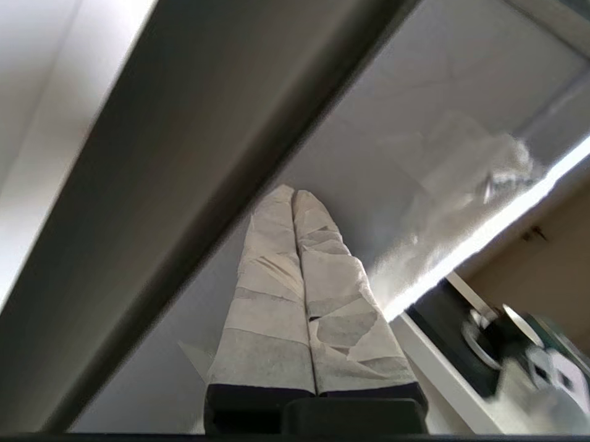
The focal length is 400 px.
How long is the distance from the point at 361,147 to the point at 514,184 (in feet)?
0.16

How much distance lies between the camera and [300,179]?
0.15 m

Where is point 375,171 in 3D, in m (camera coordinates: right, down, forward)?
(0.027, -0.017, 0.146)

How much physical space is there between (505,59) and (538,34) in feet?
0.03

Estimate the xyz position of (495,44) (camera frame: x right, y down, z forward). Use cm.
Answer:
(6.1, -5.5, 13.4)

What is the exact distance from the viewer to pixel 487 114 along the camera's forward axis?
13.6cm

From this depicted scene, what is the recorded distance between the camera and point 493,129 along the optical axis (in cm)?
13.6

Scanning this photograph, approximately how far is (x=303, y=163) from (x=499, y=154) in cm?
6.4

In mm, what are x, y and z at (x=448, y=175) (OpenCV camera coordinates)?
(50, -15, 141)

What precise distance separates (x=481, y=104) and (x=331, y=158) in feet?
0.16

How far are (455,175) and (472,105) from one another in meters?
0.02

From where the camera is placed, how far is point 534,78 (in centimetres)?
13.2

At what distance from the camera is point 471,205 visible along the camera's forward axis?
140 mm

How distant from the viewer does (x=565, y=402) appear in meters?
0.58

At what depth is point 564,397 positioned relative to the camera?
58.4 centimetres

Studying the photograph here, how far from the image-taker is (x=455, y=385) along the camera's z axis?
0.61 metres

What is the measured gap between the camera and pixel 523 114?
13.4 centimetres

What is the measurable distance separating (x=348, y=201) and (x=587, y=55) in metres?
0.08
